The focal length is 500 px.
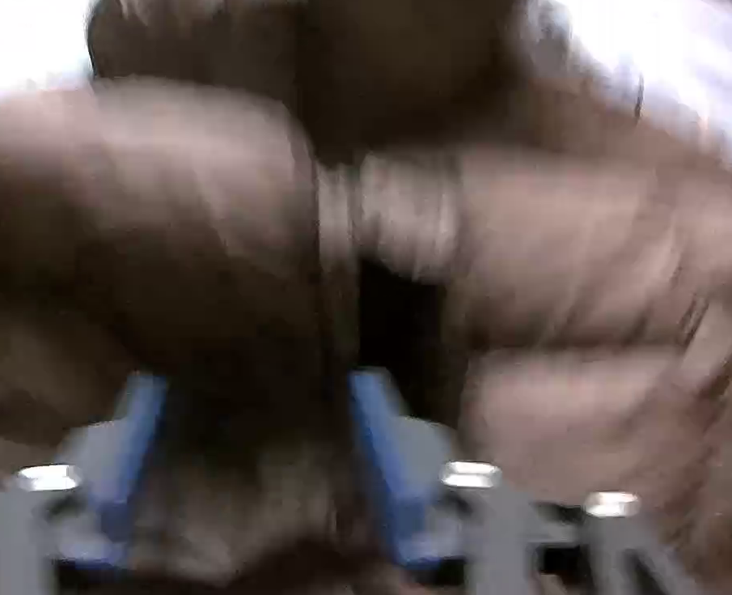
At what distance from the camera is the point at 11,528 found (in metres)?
0.053

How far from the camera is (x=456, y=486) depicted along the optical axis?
76mm

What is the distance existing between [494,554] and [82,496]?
2.50 inches

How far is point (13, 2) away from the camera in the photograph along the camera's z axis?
0.934 feet

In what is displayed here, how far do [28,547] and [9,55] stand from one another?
1.141 ft

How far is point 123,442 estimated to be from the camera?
80 millimetres

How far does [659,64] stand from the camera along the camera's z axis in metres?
0.270

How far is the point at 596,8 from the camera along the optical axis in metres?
0.290

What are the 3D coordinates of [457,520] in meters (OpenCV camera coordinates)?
(0.016, 0.036, 0.073)

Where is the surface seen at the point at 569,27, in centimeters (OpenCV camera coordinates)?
(14.5, -17.0, 27.6)

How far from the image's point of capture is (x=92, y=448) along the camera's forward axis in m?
0.076

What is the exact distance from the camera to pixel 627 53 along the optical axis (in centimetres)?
27.1

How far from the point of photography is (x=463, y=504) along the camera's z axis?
74 mm

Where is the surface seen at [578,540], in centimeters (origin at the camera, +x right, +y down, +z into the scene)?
(3.5, 3.8, 6.7)

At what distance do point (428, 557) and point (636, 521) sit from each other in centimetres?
3.5
